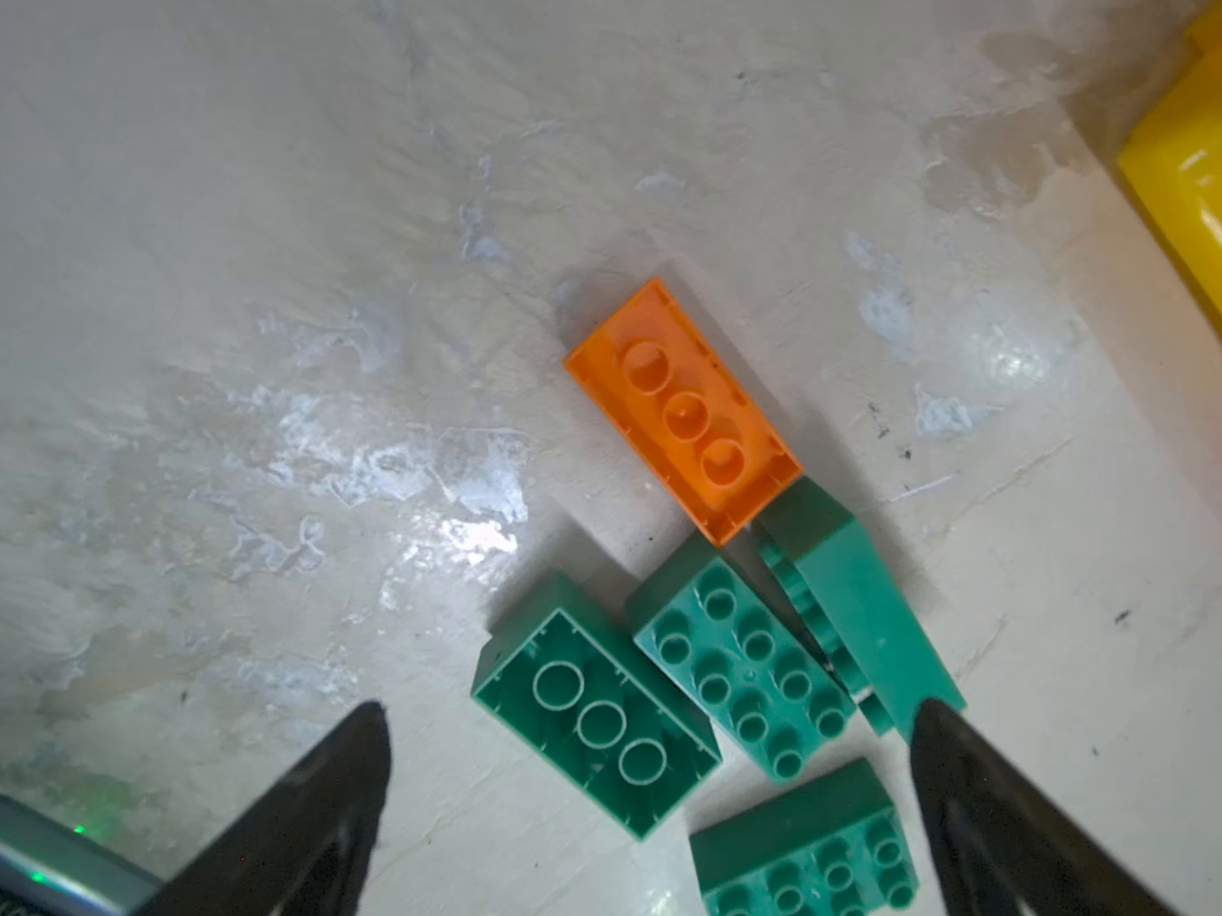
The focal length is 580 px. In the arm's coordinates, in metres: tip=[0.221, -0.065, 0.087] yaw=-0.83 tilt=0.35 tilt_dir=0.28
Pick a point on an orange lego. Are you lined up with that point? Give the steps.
Orange lego: pixel (649, 369)
Spot straight below the gripper: (602, 536)
Gap right in the picture ≈ 0.012 m
Gap up in the picture ≈ 0.047 m
Picture right, in the arm's axes = (cos(yaw), sin(yaw)) = (cos(-0.83), sin(-0.83)) = (0.675, -0.738)
Picture up, in the arm's axes = (-sin(yaw), cos(yaw)) = (0.738, 0.675)
Move = gap right × picture right + gap up × picture up = 0.012 × (0.675, -0.738) + 0.047 × (0.738, 0.675) = (0.043, 0.023) m
New position = tip + move = (0.221, -0.065) + (0.043, 0.023) = (0.264, -0.042) m
Distance to move = √(0.043² + 0.023²) = 0.049 m
Lined up (within 0.02 m)? 0.049 ≥ 0.02, so no
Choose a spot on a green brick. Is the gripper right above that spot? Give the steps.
Green brick: pixel (701, 621)
Spot straight below the gripper: (602, 536)
Gap right in the picture ≈ 0.026 m
Gap up in the picture ≈ -0.017 m
Picture right, in the arm's axes = (cos(yaw), sin(yaw)) = (cos(-0.83), sin(-0.83)) = (0.675, -0.738)
Picture up, in the arm's axes = (-sin(yaw), cos(yaw)) = (0.738, 0.675)
Move = gap right × picture right + gap up × picture up = 0.026 × (0.675, -0.738) + (-0.017) × (0.738, 0.675) = (0.005, -0.031) m
New position = tip + move = (0.221, -0.065) + (0.005, -0.031) = (0.226, -0.096) m
Distance to move = √(0.005² + (-0.031)²) = 0.031 m
Lined up (within 0.02 m)? 0.031 ≥ 0.02, so no
